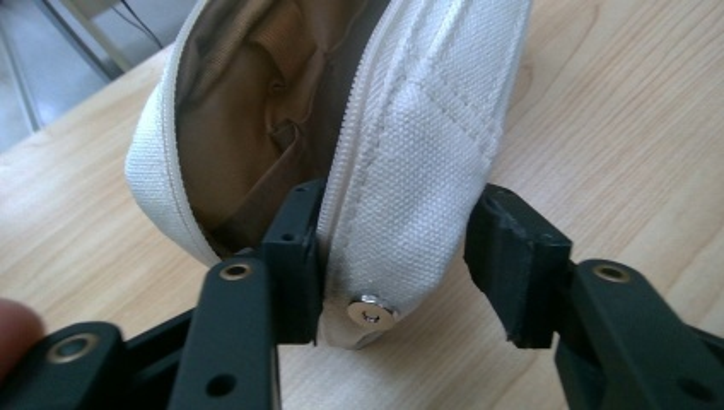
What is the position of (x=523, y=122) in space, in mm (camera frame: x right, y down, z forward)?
(83, -43, 189)

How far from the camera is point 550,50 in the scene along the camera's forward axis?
211 mm

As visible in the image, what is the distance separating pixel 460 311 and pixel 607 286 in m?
0.086

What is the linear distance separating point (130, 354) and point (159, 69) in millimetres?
290

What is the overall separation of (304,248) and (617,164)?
158 mm

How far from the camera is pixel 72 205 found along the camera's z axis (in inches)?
9.12

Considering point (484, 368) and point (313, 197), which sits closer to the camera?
point (313, 197)

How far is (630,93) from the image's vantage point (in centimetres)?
18.4

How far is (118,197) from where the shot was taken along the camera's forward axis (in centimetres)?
22.7

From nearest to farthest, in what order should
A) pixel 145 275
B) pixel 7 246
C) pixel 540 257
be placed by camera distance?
pixel 540 257 < pixel 145 275 < pixel 7 246

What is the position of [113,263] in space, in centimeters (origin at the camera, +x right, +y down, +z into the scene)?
(-13.5, 3.2, 20.0)

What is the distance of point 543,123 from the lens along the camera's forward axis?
186 millimetres

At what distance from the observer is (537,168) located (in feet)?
0.571

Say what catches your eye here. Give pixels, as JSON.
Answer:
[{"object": "silver snap", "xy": [371, 313]}, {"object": "pouch", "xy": [427, 128]}]

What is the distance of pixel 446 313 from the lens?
0.488 ft

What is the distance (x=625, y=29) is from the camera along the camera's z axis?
207 mm

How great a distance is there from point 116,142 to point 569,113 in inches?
11.17

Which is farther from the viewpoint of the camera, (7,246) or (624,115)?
(7,246)
